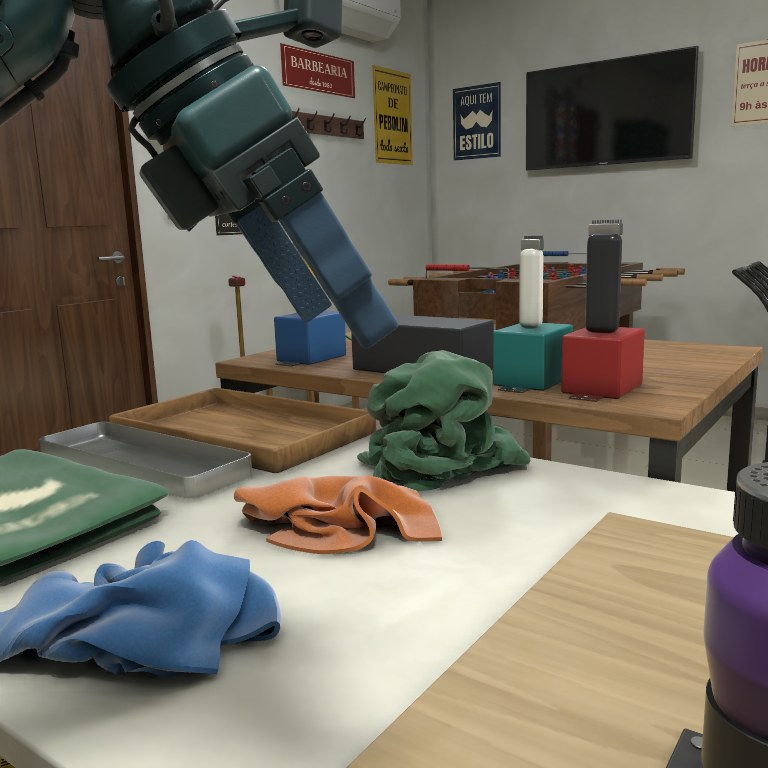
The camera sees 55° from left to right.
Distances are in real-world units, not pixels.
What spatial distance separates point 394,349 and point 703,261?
3.377 meters

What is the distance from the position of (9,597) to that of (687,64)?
4143 millimetres

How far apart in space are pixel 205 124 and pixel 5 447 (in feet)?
9.328

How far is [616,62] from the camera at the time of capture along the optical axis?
4047 mm

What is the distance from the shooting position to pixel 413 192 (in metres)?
4.793

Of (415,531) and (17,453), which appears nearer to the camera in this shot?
(415,531)

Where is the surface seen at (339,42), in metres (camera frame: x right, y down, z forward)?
(-0.245, -1.882, 4.065)

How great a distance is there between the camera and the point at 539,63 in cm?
436.6

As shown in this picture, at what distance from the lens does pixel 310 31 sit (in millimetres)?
390

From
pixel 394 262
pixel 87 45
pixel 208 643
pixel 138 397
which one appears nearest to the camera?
pixel 208 643

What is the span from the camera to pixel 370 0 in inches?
154.82

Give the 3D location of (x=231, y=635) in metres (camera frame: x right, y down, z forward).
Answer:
(-0.123, 0.203, 0.596)

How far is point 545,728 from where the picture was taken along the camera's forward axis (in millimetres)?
472

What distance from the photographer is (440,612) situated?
63.8cm

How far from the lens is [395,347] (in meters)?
1.222

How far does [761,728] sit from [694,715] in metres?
0.158

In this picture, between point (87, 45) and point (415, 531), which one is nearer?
point (415, 531)

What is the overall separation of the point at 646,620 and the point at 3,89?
56.4 centimetres

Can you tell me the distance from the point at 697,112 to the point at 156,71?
166.00 inches

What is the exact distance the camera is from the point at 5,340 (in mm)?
2751

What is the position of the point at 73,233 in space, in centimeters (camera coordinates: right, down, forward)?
(-123.7, -59.9, 293.7)

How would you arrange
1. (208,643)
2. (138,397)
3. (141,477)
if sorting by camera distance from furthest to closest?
(138,397), (141,477), (208,643)

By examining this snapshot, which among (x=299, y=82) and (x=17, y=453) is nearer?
(x=17, y=453)
